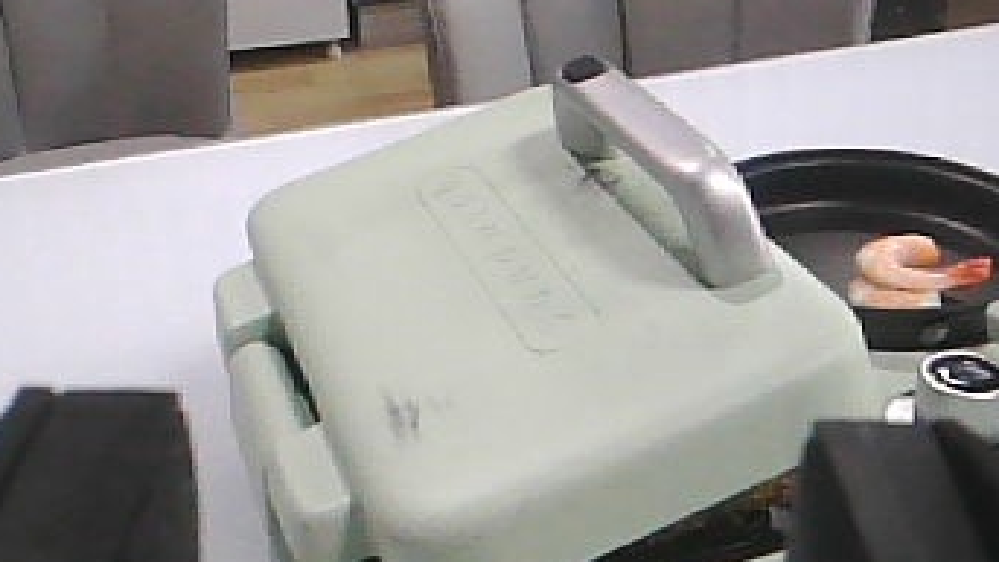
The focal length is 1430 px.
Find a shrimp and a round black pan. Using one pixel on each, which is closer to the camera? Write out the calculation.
Shrimp: at (904, 260), depth ≈ 60.1 cm
Round black pan: at (825, 202), depth ≈ 68.7 cm
Comparison: 60.1 < 68.7
Answer: shrimp
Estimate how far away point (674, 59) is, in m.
1.532
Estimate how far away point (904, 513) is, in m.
0.098
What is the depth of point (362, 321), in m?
0.502
